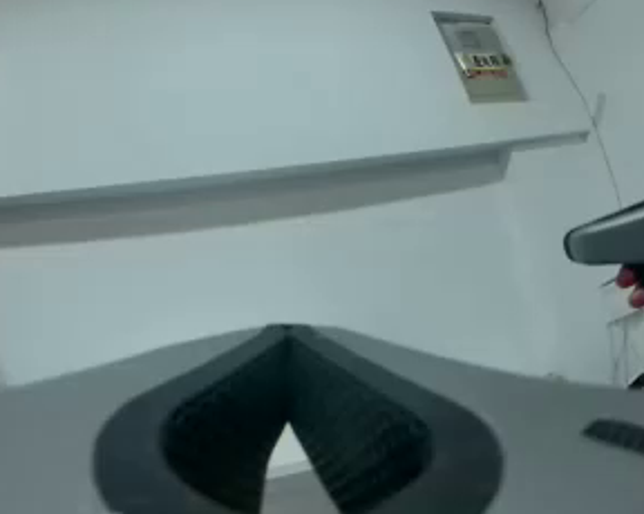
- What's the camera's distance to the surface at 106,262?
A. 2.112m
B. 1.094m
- B. 1.094m
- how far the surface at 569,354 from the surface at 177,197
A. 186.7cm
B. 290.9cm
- A. 186.7cm
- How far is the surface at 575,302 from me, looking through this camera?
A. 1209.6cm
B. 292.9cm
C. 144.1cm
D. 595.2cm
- C. 144.1cm
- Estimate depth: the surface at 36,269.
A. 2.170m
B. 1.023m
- B. 1.023m
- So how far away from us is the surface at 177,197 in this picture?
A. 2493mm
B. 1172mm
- B. 1172mm
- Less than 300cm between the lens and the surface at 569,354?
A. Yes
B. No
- A. Yes
